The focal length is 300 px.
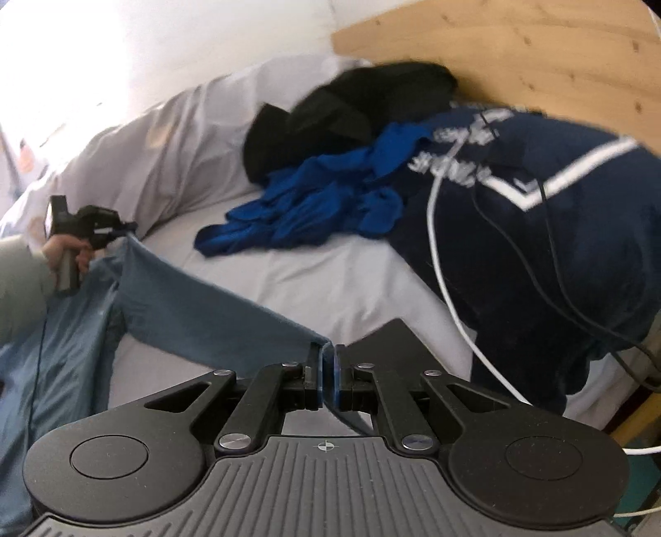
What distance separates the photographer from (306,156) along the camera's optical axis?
0.591 m

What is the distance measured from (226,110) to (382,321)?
66.0 cm

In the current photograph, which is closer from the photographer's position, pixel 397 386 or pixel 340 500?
pixel 340 500

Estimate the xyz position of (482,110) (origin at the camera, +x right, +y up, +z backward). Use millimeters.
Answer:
(238, 252, -380)

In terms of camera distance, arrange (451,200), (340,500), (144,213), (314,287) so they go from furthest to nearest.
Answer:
1. (144,213)
2. (314,287)
3. (451,200)
4. (340,500)

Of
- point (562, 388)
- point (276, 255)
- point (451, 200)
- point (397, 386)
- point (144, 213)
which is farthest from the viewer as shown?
point (144, 213)

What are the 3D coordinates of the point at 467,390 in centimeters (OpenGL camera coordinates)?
(4.0, -3.2, -7.7)

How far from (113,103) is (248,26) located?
0.667 metres

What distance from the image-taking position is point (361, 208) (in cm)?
44.5

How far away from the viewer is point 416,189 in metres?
0.375

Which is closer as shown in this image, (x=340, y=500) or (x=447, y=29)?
(x=340, y=500)

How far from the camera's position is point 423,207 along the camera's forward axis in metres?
0.334

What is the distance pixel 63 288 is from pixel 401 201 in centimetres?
49.4

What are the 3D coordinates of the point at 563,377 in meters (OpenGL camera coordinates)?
(0.173, -0.074, -0.168)

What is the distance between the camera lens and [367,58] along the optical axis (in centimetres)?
86.9

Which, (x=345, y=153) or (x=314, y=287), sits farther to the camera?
(x=345, y=153)

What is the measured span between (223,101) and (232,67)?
22.41 inches

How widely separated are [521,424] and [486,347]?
0.582 ft

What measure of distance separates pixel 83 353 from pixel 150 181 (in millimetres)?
464

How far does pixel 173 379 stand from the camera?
12.48 inches

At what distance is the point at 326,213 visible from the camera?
1.486 ft

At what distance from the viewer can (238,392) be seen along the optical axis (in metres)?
0.083

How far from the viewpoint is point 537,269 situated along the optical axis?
0.173 m
